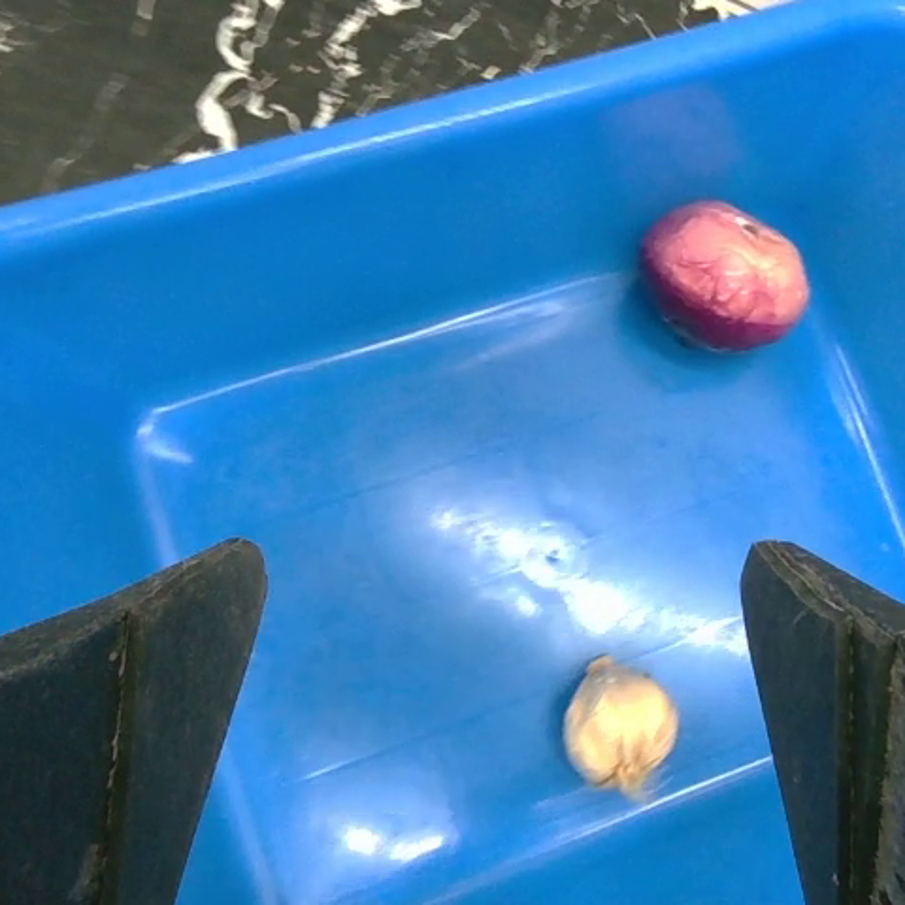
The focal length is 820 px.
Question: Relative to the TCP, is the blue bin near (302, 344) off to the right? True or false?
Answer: false

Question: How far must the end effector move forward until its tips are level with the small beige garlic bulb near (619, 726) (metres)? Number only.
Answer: 0.041

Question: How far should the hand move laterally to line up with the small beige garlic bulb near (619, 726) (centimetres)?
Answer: 3.8 right

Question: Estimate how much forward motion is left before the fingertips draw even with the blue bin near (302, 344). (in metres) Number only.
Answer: 0.187

